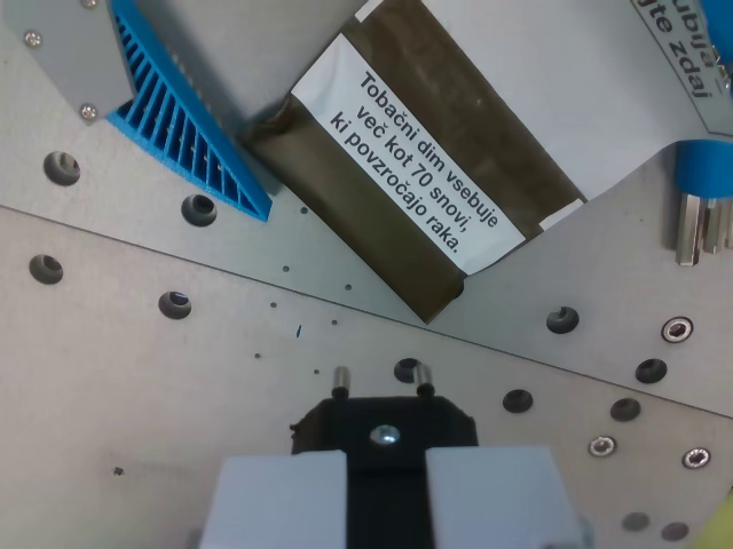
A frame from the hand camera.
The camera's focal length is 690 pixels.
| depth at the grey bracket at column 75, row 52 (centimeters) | 28.8 |
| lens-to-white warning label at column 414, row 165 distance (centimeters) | 33.8 |
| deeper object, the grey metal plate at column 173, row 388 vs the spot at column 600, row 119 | grey metal plate at column 173, row 388 |
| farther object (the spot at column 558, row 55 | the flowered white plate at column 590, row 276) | flowered white plate not found |
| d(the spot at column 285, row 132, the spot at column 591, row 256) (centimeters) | 17.4 |
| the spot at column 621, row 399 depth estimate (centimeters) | 41.7 |
